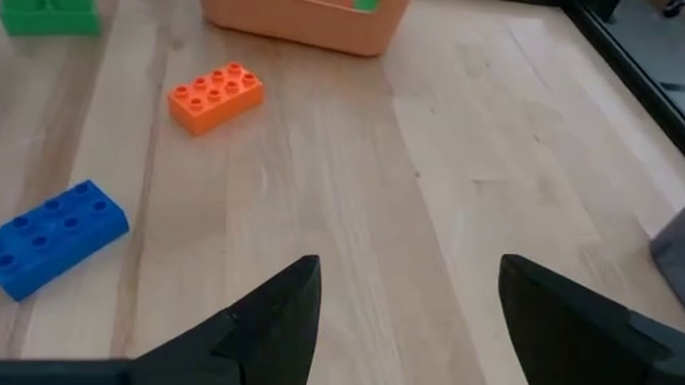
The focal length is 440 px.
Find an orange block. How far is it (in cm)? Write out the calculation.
Pixel: (209, 100)
Endpoints: (174, 117), (256, 77)
Span in the image = sqrt((256 - 174)^2 + (117 - 77)^2) = 91 px
Actual span: about 6.7 cm
Depth = focal length * actual span / span in the image = 440 * 6.7 / 91 = 32.4 cm
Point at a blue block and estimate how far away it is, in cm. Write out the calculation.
Pixel: (34, 247)
Endpoints: (33, 210), (68, 267)
Span in the image = sqrt((68 - 33)^2 + (267 - 210)^2) = 67 px
Actual span: about 3.5 cm
Depth = focal length * actual span / span in the image = 440 * 3.5 / 67 = 23.0 cm
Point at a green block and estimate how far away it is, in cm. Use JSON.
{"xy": [58, 12], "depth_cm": 33.6}
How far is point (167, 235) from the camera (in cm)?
25.9
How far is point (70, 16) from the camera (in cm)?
34.1
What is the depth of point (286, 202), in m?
0.29
